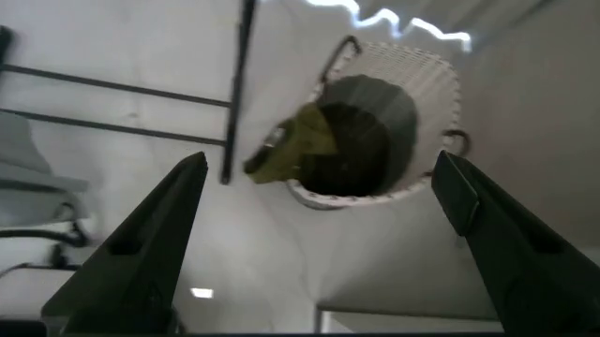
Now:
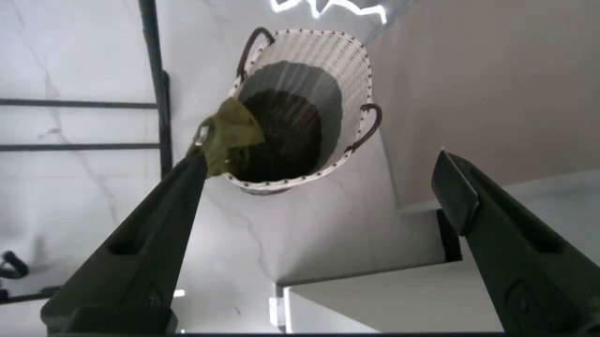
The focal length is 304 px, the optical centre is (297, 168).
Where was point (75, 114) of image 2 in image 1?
[154, 102]
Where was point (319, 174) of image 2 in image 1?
[389, 197]
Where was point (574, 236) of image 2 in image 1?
out of view
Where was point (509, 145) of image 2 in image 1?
out of view
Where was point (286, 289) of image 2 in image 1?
[326, 314]
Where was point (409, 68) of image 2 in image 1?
[493, 100]
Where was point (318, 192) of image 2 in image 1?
[375, 217]
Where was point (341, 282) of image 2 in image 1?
[387, 319]
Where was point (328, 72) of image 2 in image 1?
[408, 92]
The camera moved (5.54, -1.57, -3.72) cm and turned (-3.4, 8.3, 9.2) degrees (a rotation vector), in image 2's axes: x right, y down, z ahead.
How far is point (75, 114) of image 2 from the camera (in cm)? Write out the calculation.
In image 1: (154, 102)
Lens distortion: small
Without the rotation = (154, 102) rotated by (3.4, -8.3, -9.2) degrees = (82, 106)
Disparity in y = 106 - 114 = -8 px, too small to triangulate
Estimated depth ≈ 95.3 cm
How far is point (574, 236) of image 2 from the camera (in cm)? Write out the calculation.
In image 1: out of view, so can't triangulate
Estimated depth ≈ 83.8 cm
